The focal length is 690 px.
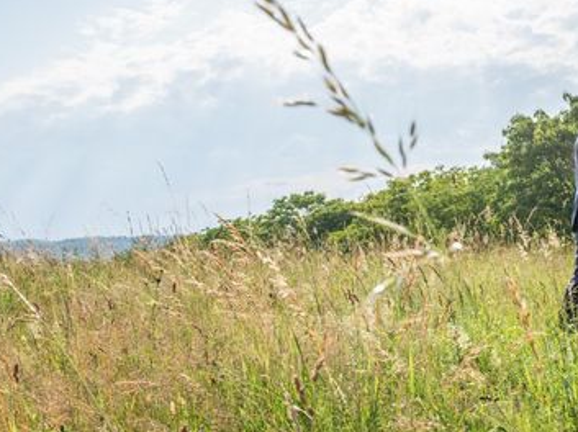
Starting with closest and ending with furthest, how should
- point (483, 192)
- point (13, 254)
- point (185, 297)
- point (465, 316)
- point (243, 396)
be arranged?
point (243, 396) → point (465, 316) → point (185, 297) → point (13, 254) → point (483, 192)

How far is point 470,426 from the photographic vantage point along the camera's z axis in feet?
9.54

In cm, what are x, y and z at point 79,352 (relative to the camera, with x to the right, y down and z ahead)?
(-109, 71, 386)

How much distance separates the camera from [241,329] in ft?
13.3

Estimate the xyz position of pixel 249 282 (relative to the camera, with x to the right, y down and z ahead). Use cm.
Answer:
(-21, 36, 387)

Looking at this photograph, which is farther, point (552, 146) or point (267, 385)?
point (552, 146)

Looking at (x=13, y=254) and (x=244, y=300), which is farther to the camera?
(x=13, y=254)

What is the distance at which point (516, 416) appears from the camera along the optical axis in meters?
2.66

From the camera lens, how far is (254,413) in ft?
10.9

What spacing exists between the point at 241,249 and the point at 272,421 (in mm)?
1181

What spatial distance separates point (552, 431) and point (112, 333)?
253 centimetres

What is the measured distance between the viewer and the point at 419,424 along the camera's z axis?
2101 millimetres

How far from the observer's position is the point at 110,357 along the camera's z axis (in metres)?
3.81

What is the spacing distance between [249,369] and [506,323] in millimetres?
2175

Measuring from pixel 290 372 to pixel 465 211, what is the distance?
32.4 m

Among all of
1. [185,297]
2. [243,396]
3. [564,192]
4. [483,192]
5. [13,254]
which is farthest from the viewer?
[483,192]

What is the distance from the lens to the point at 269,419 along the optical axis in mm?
3197

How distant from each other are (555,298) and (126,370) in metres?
3.86

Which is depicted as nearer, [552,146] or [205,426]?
[205,426]

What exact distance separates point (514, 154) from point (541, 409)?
3136 centimetres

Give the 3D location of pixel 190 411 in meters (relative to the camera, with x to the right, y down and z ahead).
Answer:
(-0.45, 0.91, 3.40)

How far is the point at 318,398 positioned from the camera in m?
2.86

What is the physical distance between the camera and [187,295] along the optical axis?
18.7 ft
